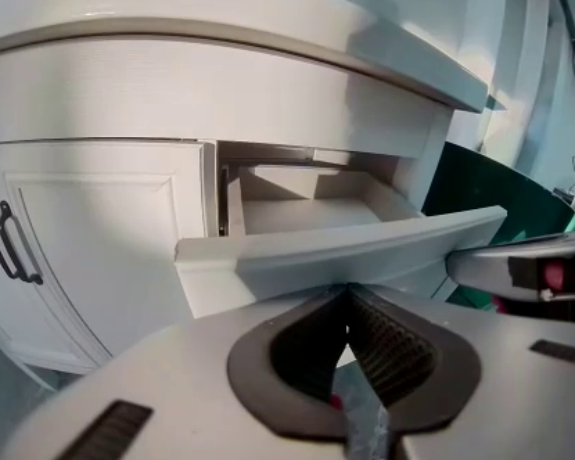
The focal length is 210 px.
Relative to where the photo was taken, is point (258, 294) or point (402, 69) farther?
point (402, 69)

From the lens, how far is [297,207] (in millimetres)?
336

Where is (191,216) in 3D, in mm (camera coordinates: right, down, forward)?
(-103, -12, 228)

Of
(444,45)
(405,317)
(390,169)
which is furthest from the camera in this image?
(444,45)

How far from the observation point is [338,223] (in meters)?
0.315

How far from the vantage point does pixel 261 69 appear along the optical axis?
0.158 meters

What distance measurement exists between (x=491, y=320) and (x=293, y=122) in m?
0.213

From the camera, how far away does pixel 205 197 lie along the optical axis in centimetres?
22.4

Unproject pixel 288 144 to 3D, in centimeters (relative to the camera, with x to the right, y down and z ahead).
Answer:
(-0.1, -8.7, 20.7)

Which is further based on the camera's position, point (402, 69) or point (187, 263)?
point (402, 69)

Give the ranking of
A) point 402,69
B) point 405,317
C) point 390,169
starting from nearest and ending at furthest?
point 405,317 → point 402,69 → point 390,169

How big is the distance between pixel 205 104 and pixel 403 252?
0.200 metres

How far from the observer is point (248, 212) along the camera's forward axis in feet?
1.014

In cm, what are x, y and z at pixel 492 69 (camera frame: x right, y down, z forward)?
(110.2, -86.8, 57.4)

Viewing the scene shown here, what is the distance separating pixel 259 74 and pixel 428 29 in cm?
114.9

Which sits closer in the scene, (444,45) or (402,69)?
(402,69)

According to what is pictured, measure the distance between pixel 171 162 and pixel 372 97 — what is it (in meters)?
0.222

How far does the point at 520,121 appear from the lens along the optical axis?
888 mm

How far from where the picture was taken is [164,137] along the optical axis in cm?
17.8

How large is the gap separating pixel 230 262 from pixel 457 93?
299mm

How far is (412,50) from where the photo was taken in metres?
0.130

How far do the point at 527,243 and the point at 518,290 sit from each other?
29mm

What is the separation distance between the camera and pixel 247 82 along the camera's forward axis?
0.533 ft
